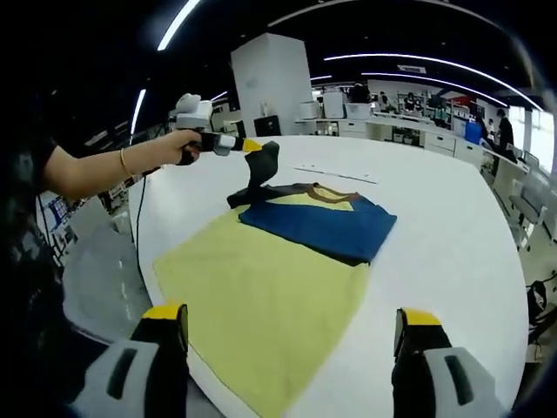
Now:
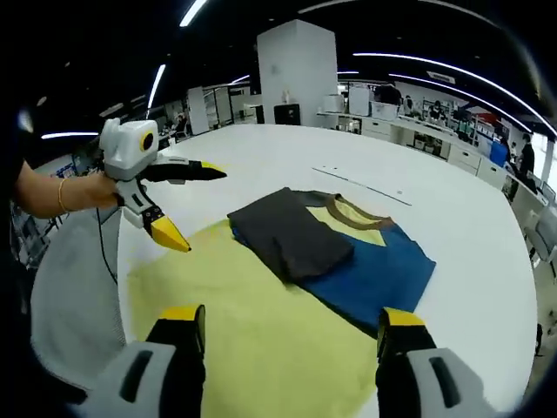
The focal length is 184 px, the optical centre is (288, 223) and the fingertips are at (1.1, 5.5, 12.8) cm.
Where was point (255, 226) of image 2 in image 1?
[255, 211]
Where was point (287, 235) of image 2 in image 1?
[279, 213]
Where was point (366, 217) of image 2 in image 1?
[338, 194]
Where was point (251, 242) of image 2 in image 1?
[253, 221]
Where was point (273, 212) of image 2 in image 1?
[267, 200]
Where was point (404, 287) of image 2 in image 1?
[370, 235]
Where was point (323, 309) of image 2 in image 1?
[311, 253]
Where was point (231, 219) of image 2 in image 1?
[235, 209]
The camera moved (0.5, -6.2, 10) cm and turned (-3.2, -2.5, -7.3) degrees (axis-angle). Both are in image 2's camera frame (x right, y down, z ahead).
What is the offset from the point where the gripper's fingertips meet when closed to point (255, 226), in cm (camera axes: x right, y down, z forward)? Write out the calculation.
Same point in image 1: (255, 211)
Lens distortion: small
Corrected for the turn = (255, 211) rotated by (3.2, 2.5, 7.3) degrees = (265, 197)
Shift in y = 197 - 226 = -29 px
Pixels from centre = 197 - 223 = -26 px
Depth = (focal length * move down - pixels from centre * move ahead) / shift = (184 * (-6.2) - (-26) * 10) / (-29) = (-1140.8 - (-260)) / (-29) = -880.8 / (-29) = 30.4 cm
Right of the camera = (x - centre x) * depth / focal length = (255 - 288) * 30.4 / 184 = -5.5 cm
Down from the camera = (y - centre y) * depth / focal length = (226 - 223) * 30.4 / 184 = 0.5 cm
From the fingertips = (right, down, depth) - fingertips = (-5.5, 0.5, 30.4) - (1.1, 5.5, 12.8) = (-6.6, -5.0, 17.6) cm
Is that point where the fingertips would close? no
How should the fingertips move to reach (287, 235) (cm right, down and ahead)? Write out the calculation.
Same point in image 1: (279, 213)
Lens distortion: small
Corrected for the turn = (279, 213) rotated by (3.2, 2.5, 7.3) degrees = (289, 202)
Shift in y = 202 - 235 = -33 px
Pixels from centre = 202 - 223 = -21 px
Depth = (focal length * move down - pixels from centre * move ahead) / shift = (184 * (-6.2) - (-21) * 10) / (-33) = (-1140.8 - (-210)) / (-33) = -930.8 / (-33) = 28.2 cm
Right of the camera = (x - centre x) * depth / focal length = (287 - 288) * 28.2 / 184 = -0.2 cm
Down from the camera = (y - centre y) * depth / focal length = (235 - 223) * 28.2 / 184 = 1.8 cm
From the fingertips = (right, down, depth) - fingertips = (-0.2, 1.8, 28.2) - (1.1, 5.5, 12.8) = (-1.3, -3.7, 15.4) cm
Is that point where the fingertips would close? no
